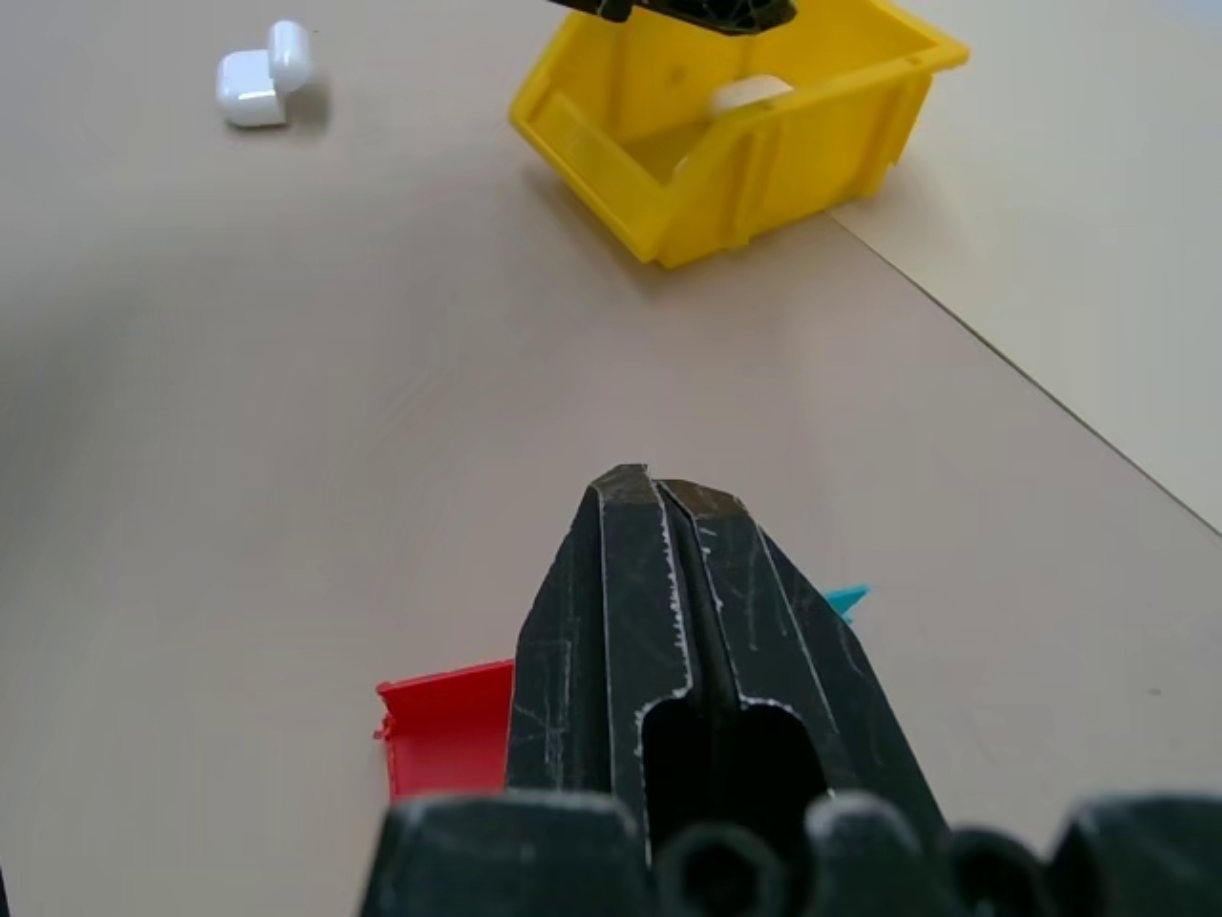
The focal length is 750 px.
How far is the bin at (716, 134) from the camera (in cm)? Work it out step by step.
Physical size ≈ 19.5 cm
Endpoints: (530, 143), (912, 125)
Size in the image = √((912 - 530)² + (143 - 125)²) = 382 px
Depth = focal length · physical size / size in the image = 750 · 19.5 / 382 = 38.3 cm
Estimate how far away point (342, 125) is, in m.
0.418
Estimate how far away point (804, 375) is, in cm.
32.1
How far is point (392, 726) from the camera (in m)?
0.217
